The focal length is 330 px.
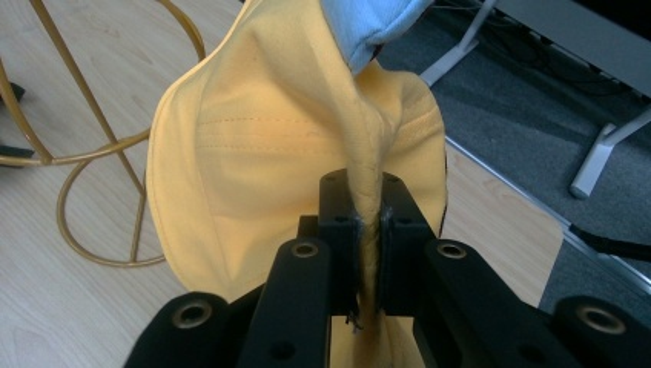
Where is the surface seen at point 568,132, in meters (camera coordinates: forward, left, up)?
(1.456, -1.073, 0.224)

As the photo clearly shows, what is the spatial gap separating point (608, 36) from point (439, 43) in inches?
25.27

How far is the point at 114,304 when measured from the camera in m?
0.30

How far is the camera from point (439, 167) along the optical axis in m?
0.15

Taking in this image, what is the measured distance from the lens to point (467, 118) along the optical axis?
1.38 meters

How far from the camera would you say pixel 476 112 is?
141.1 cm

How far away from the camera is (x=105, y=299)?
303 mm

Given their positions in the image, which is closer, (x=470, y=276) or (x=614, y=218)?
(x=470, y=276)

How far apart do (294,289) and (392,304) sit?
3.2 centimetres

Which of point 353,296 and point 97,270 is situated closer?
point 353,296

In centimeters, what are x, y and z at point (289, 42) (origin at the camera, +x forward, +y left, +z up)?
(10.1, 1.1, 4.3)

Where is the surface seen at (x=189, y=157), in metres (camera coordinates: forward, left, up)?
(0.172, 0.070, 0.014)

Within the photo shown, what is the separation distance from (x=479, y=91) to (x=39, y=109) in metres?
1.54

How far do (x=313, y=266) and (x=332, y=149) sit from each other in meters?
0.07

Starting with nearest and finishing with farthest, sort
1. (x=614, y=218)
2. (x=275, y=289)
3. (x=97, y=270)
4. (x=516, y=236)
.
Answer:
(x=275, y=289), (x=97, y=270), (x=516, y=236), (x=614, y=218)

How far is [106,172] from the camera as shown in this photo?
0.37m

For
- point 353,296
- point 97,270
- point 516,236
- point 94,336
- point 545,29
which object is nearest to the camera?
point 353,296

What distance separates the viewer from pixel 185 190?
17.4 centimetres

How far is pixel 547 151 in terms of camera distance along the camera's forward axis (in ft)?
4.50

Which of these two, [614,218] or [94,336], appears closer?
[94,336]

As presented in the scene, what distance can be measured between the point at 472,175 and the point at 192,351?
459 millimetres

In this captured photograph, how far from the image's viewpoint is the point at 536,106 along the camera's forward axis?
1.50 m

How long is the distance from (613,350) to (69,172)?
0.45 meters
